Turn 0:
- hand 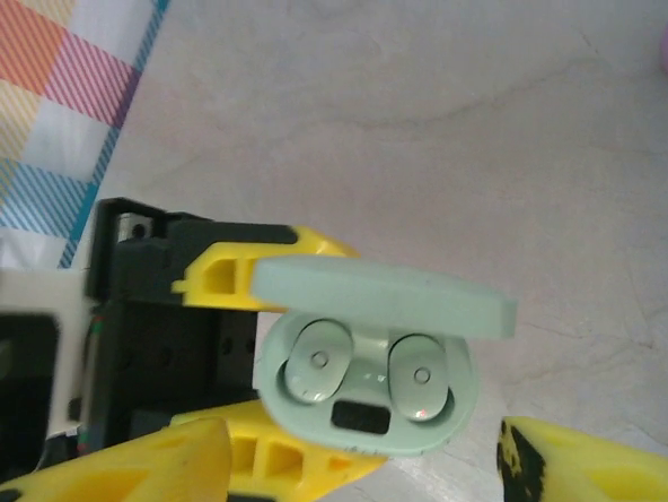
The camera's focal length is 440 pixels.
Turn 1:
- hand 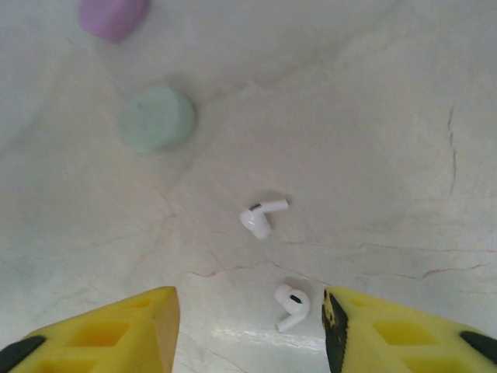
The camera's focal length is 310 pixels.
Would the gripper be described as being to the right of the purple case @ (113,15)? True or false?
True.
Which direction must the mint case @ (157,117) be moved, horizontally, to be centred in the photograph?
Right.
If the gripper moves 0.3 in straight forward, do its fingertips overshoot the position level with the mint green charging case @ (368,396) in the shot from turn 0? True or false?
False.
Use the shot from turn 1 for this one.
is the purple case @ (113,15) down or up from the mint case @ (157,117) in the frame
Up.
